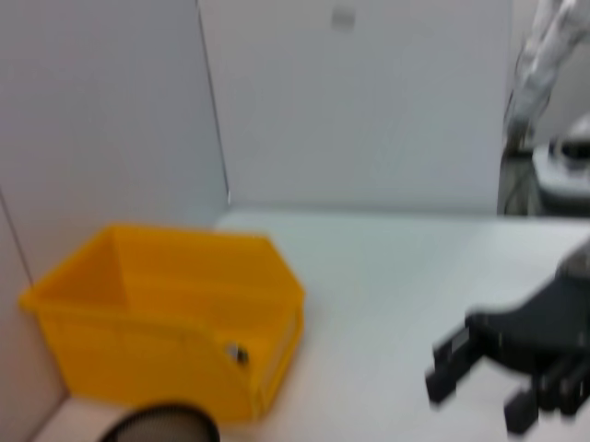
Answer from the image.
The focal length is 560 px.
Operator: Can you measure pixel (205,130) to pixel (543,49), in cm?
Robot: 137.0 cm.
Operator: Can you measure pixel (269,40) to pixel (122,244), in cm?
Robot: 34.7 cm.
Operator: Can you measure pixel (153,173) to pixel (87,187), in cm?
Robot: 12.2 cm.
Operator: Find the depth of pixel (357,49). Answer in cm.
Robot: 73.2 cm.
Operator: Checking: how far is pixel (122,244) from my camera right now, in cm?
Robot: 59.8 cm.
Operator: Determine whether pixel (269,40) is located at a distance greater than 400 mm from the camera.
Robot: Yes.
